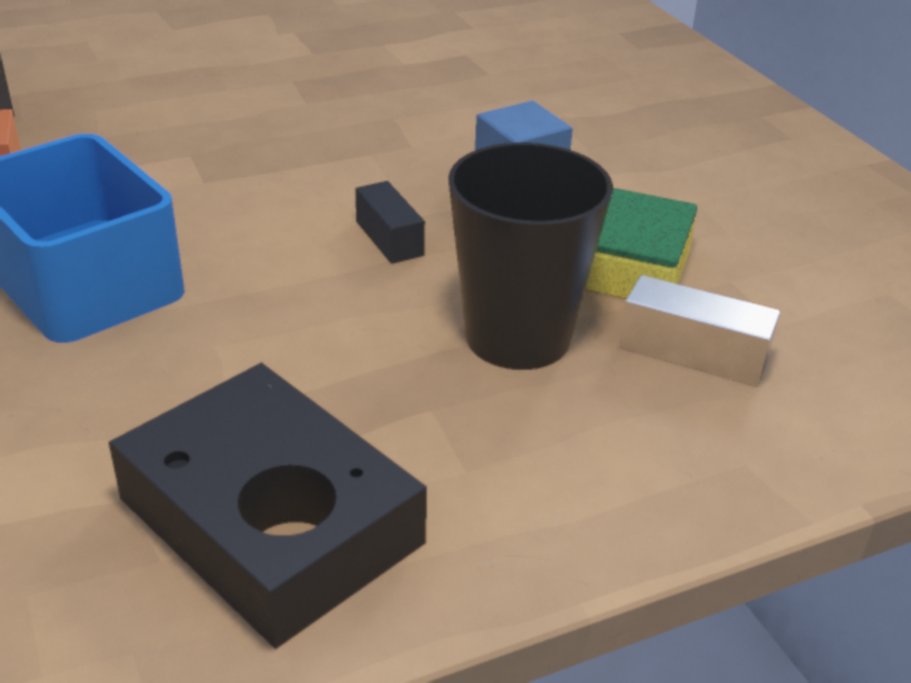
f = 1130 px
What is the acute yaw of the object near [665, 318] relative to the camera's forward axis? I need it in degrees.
67°
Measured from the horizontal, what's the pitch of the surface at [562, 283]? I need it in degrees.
83°
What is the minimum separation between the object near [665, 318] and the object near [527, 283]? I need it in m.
0.023 m
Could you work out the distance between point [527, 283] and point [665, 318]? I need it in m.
0.088 m
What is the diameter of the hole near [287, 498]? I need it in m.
0.042 m
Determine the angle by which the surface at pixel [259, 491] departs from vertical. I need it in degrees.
0°
